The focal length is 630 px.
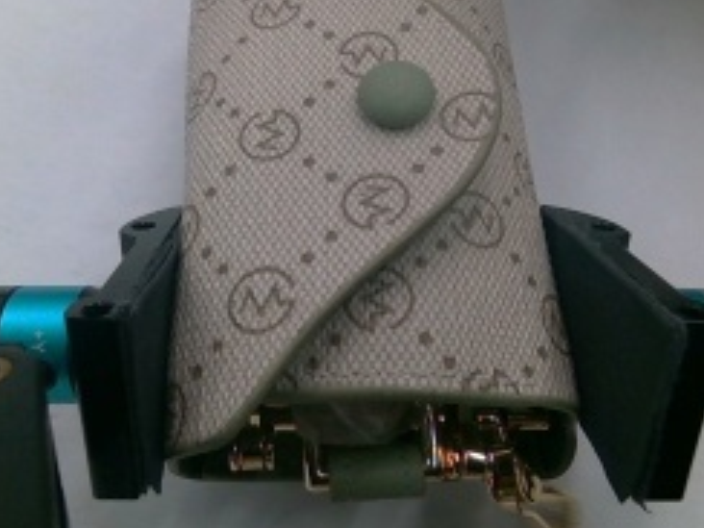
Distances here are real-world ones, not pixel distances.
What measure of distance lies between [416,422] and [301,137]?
42mm

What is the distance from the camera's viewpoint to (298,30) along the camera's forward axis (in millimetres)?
95

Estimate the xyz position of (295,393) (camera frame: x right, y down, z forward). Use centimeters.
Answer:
(-0.7, 1.6, 7.7)

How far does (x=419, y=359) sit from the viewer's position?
0.079m

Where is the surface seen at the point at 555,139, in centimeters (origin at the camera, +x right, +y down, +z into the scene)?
(4.8, -2.9, 15.1)

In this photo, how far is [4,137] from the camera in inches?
5.35

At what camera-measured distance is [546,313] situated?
0.088 m

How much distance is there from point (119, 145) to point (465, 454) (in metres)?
0.101

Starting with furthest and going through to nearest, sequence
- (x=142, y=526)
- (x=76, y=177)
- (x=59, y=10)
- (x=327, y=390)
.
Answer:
(x=59, y=10) → (x=76, y=177) → (x=142, y=526) → (x=327, y=390)

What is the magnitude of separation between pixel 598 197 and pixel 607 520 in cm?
6.8

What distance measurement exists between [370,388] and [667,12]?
15.6 centimetres

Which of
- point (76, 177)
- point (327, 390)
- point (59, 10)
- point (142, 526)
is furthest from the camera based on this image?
point (59, 10)

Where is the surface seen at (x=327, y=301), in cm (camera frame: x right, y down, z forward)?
(-0.3, 0.5, 7.8)

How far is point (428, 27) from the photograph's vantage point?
0.093 m

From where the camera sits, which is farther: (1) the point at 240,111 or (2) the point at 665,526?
(2) the point at 665,526

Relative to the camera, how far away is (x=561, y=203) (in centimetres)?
14.2

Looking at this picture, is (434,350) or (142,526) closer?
(434,350)

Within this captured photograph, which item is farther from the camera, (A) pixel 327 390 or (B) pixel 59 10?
(B) pixel 59 10

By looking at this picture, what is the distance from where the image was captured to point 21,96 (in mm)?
142

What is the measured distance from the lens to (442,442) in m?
0.084

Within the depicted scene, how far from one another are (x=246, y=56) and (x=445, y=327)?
5.1 centimetres

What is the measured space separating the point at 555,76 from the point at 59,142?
12.2cm

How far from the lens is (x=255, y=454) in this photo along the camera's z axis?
0.272ft
